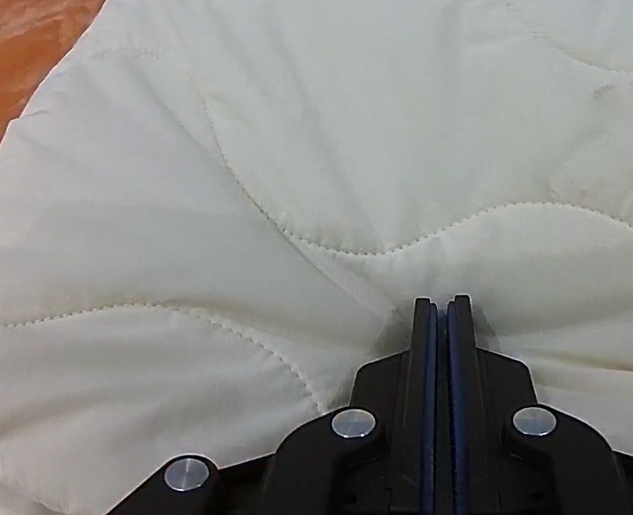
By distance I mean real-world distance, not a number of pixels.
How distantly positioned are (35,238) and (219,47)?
2.90 inches

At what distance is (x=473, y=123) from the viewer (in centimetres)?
11.8

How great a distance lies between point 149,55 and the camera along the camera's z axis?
145 mm

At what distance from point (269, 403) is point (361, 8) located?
0.340 ft

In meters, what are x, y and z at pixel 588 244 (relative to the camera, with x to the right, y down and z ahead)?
(0.057, -0.002, 0.102)

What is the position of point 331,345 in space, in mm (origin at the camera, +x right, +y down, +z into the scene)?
(3, 18, 110)

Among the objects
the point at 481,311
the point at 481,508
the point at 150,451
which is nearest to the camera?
the point at 481,508

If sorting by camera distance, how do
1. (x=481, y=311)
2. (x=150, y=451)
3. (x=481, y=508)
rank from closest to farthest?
(x=481, y=508) → (x=150, y=451) → (x=481, y=311)

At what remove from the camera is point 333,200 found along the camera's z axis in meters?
0.12

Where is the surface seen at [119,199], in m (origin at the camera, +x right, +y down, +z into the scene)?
(-0.045, -0.012, 0.116)

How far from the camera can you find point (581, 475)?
6.2 cm

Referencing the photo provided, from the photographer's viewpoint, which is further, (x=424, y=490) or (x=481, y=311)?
(x=481, y=311)

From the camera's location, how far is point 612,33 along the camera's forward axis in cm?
10.9

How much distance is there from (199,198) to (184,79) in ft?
0.13

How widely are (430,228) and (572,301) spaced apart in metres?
0.04

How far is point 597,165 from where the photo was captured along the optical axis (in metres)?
0.10

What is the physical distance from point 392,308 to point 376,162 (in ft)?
0.11

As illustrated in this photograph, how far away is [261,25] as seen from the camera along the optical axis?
5.62 inches

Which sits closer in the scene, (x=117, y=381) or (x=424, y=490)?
(x=424, y=490)

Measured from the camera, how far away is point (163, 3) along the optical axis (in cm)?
15.8

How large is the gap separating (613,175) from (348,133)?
64 millimetres

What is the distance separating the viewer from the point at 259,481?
7.9cm
